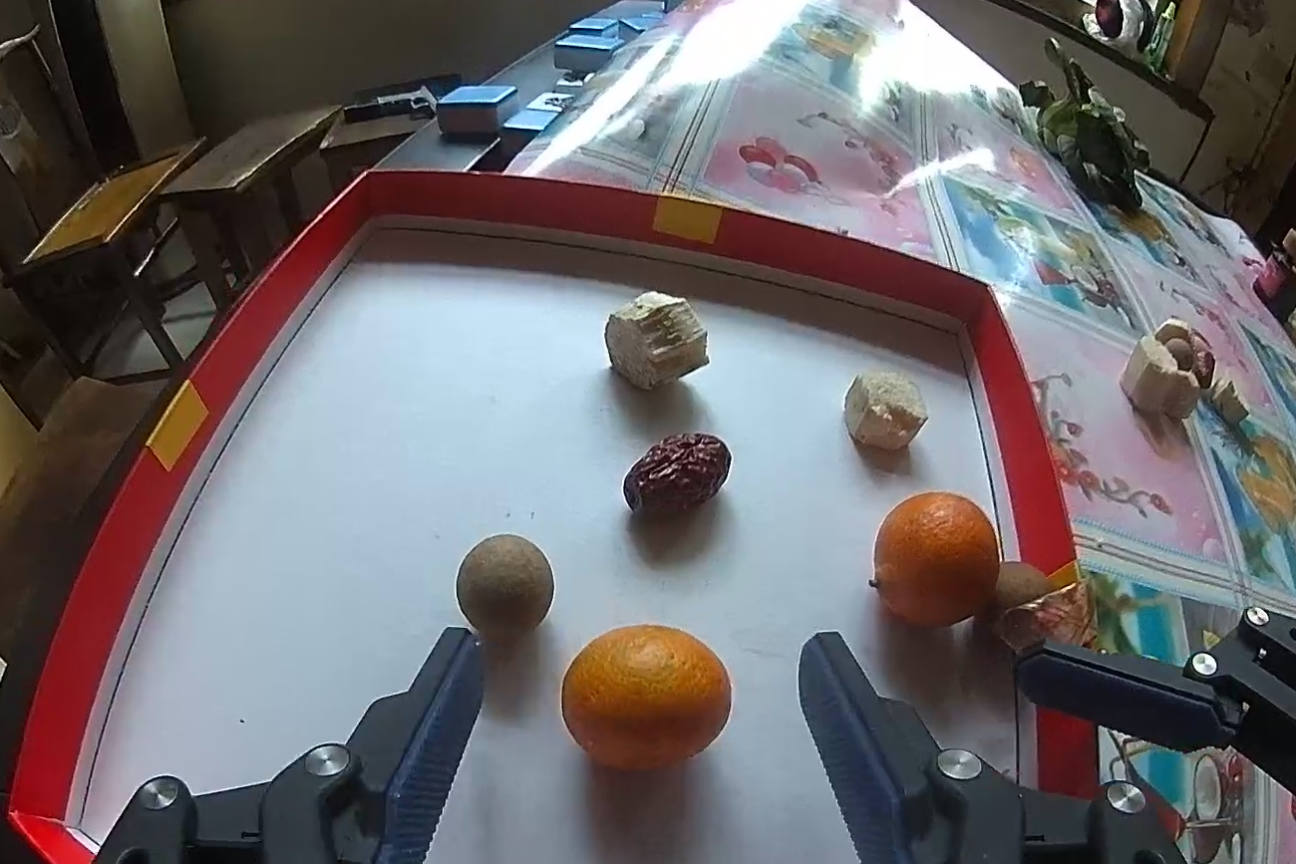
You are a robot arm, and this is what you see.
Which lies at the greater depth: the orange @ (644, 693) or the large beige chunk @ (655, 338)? large beige chunk
